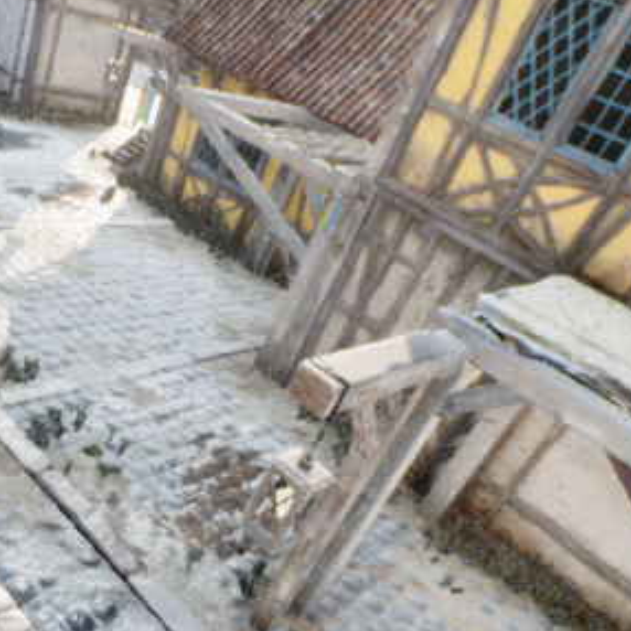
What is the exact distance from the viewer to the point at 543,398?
5.05 meters

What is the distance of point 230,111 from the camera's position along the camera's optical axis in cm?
1043

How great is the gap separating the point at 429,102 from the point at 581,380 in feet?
14.4

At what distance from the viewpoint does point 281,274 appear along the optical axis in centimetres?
1340

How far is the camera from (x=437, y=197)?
8680 millimetres

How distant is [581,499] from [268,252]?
23.8 ft

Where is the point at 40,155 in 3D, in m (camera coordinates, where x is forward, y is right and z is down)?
(14.81, -5.89, -3.38)

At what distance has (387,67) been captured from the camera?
13.0 m

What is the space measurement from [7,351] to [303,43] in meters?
8.21

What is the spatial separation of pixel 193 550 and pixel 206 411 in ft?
8.84

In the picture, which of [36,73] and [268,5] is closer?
[268,5]

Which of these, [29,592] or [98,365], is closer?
[29,592]

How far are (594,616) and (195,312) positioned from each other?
6670 millimetres

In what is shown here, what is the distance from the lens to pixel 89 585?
17.9 ft

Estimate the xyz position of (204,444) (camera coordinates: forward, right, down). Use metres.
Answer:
(8.03, -1.32, 1.52)

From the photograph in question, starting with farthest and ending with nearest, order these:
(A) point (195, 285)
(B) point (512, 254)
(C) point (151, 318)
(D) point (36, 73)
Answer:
(D) point (36, 73), (A) point (195, 285), (C) point (151, 318), (B) point (512, 254)

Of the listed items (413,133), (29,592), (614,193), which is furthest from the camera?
(413,133)

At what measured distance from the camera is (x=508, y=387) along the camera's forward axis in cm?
517

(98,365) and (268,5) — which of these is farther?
(268,5)

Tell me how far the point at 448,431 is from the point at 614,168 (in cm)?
317

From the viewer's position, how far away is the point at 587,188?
7.91 m

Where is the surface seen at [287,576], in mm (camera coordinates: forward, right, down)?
(5645, -233, 2161)

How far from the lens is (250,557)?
6.69 m
